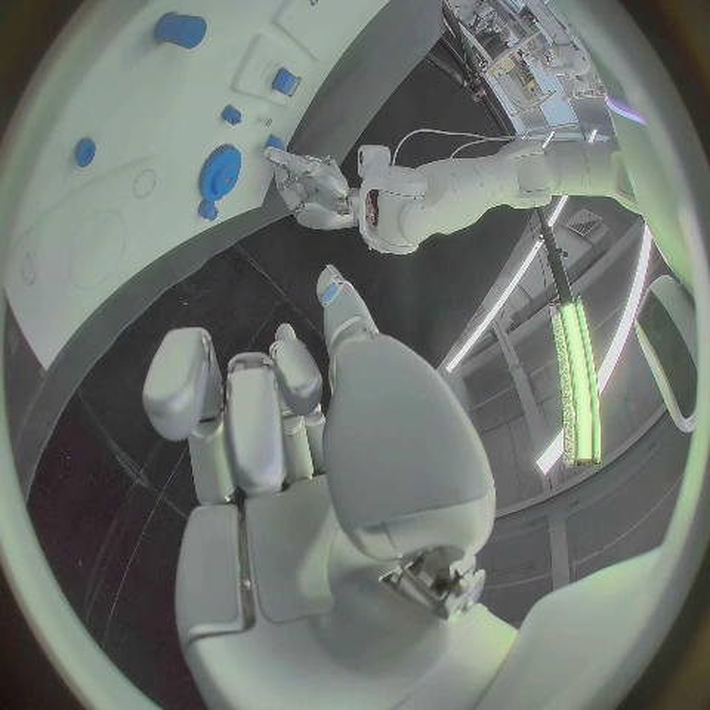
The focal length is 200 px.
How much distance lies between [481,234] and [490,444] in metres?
2.272

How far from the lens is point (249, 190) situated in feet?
0.869

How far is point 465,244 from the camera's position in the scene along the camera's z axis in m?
1.018

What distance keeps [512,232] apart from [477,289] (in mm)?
445

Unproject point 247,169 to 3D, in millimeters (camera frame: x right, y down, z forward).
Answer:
(-149, -219, 223)

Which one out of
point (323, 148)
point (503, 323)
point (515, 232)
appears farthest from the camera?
point (503, 323)

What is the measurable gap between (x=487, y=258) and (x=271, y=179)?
4.309ft

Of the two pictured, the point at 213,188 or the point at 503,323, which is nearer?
the point at 213,188

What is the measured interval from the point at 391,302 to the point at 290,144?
3.063ft

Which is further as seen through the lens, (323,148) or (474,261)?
(474,261)

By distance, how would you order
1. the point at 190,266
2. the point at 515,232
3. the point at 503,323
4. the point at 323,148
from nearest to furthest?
the point at 190,266
the point at 323,148
the point at 515,232
the point at 503,323

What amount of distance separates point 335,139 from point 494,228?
45.32 inches

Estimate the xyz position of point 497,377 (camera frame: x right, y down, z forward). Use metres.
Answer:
(2.132, 0.264, 2.380)

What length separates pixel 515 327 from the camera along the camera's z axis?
8.070 ft

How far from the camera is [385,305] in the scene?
1137 mm

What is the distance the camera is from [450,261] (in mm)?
1054

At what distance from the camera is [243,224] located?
1.071ft

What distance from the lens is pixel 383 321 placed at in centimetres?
117.6

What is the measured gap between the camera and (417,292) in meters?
1.119

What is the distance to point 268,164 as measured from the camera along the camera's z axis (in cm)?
26.0

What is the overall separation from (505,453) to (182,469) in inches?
119.63

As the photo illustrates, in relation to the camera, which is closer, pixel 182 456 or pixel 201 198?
pixel 201 198

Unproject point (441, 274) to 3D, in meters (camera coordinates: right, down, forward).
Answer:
(0.557, -0.388, 1.085)
